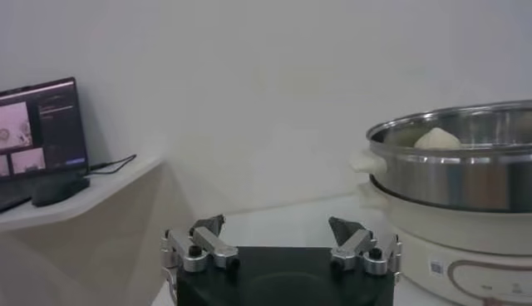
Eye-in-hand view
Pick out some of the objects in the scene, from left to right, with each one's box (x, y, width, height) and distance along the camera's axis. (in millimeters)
black laptop: [0, 77, 88, 135]; 723 mm
black computer mouse: [32, 175, 58, 32]; 500 mm
white electric steamer pot: [351, 101, 181, 205]; 321 mm

